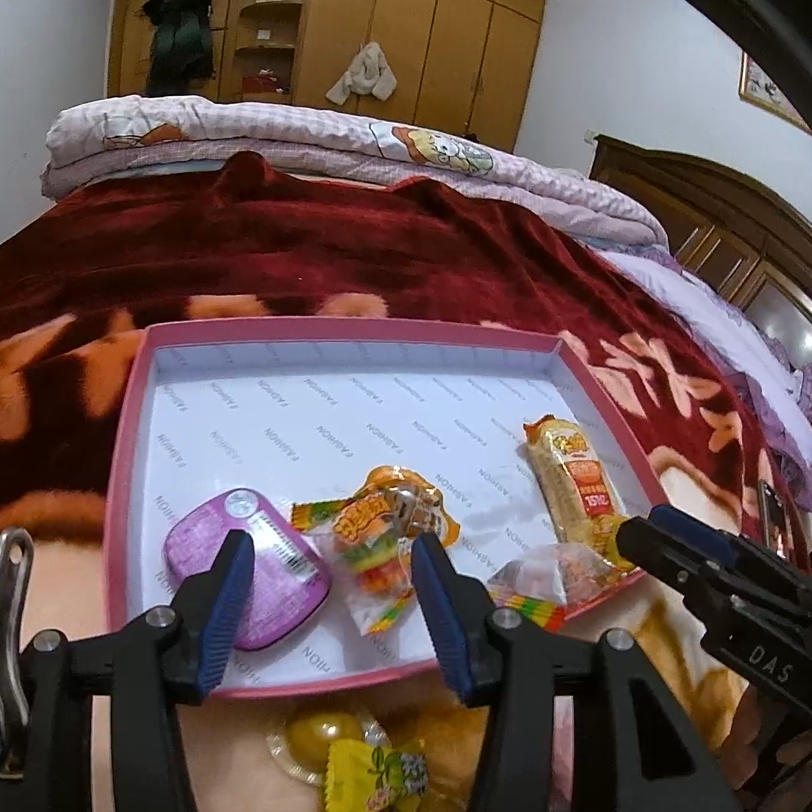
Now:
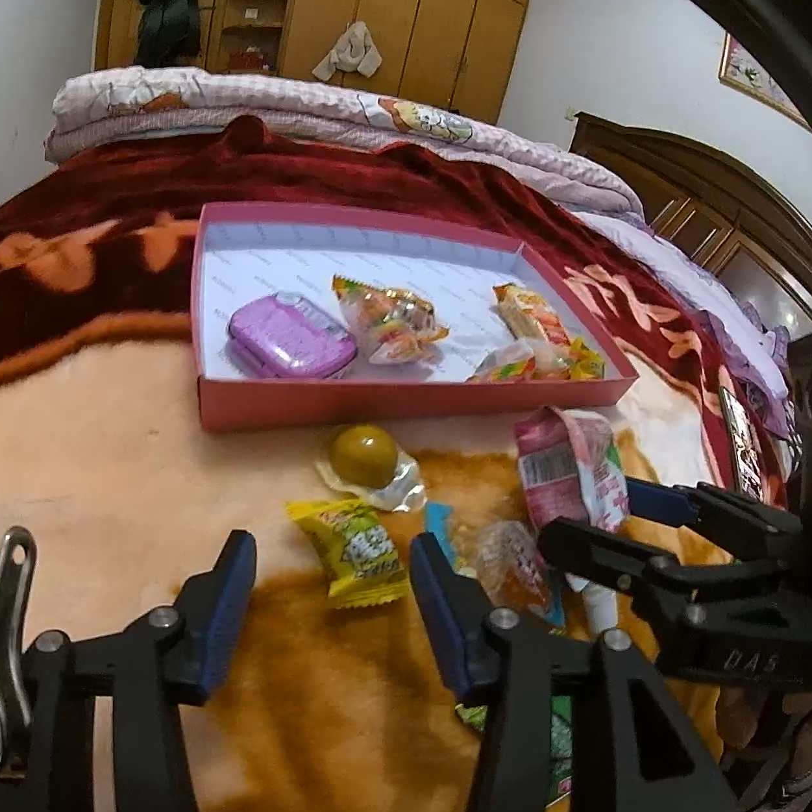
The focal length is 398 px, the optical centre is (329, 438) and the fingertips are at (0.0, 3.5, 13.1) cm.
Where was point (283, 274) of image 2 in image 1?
[250, 428]
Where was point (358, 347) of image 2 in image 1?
[332, 587]
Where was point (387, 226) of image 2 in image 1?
[391, 336]
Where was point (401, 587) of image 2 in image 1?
out of view
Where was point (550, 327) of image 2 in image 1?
[591, 489]
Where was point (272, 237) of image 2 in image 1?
[241, 359]
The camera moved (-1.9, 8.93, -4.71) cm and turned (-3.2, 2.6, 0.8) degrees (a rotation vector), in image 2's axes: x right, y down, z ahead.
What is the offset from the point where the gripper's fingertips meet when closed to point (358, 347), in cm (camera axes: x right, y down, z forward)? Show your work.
In image 1: (332, 587)
Lens distortion: small
With the camera's turn undone = (332, 587) rotated by (3.2, -2.6, -0.8) degrees = (316, 562)
Parallax in y = 562 - 347 = 215 px
Pixels from centre = 562 - 438 = 124 px
Depth = (focal length * move down - pixels from centre * move ahead) / parallax = (398 * 8.93 - 124 * (-4.71)) / 215 = (3554.14 - (-584.04)) / 215 = 4138.18 / 215 = 19.2 cm
Right of the camera = (x - centre x) * depth / focal length = (358 - 329) * 19.2 / 398 = 1.4 cm
Down from the camera = (y - centre y) * depth / focal length = (347 - 438) * 19.2 / 398 = -4.4 cm
Offset = (right, down, depth) - fingertips = (1.4, -4.4, 19.2) - (0.0, 3.5, 13.1) = (1.4, -7.9, 6.1) cm
Between the fingers? no
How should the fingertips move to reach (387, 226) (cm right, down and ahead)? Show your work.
In image 1: (391, 336)
Lens distortion: too large to triangulate
Depth by eye: about 27.3 cm
Right of the camera: about 4.5 cm
Down from the camera: about -16.4 cm
Offset = (right, down, depth) - fingertips = (4.5, -16.4, 27.3) - (0.0, 3.5, 13.1) = (4.5, -19.9, 14.2) cm
Between the fingers? no
